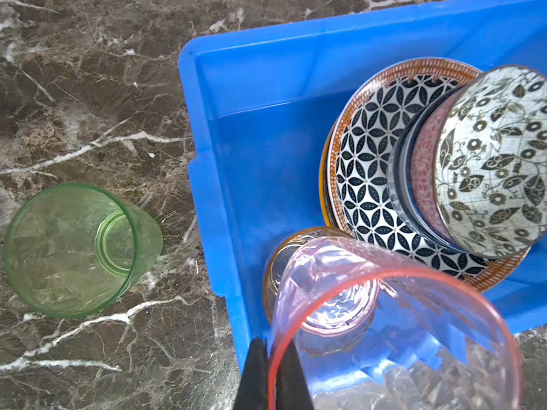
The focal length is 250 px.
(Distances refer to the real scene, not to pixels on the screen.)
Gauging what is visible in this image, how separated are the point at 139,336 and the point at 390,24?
1.111 ft

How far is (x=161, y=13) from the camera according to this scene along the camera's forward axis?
277 mm

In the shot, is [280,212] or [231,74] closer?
[231,74]

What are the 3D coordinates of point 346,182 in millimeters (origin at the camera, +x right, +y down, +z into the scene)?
(68, -20, 241)

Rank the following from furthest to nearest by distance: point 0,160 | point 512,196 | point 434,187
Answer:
point 0,160
point 512,196
point 434,187

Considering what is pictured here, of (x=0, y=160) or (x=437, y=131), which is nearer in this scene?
(x=437, y=131)

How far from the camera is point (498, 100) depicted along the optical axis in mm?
189

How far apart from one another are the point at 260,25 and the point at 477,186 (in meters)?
0.27

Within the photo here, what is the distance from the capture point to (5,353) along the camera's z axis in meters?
0.23

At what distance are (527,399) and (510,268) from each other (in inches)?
7.20

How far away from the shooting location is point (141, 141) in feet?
0.87

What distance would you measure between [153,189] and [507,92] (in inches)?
11.99

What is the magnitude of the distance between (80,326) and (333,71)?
1.096 ft

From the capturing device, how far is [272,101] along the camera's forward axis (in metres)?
0.27

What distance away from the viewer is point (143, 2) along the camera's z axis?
27.6 centimetres

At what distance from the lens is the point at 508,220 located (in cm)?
19.6

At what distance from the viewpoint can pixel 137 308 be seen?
0.824 feet

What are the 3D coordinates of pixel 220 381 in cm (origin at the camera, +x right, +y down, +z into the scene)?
(-5.3, 16.8, 25.4)

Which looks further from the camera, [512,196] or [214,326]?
[214,326]

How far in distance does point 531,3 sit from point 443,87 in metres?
0.08

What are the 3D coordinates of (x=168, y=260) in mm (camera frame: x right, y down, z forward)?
(-108, 53, 258)

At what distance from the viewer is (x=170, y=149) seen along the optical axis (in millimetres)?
267

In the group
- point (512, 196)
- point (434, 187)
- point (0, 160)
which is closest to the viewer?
point (434, 187)
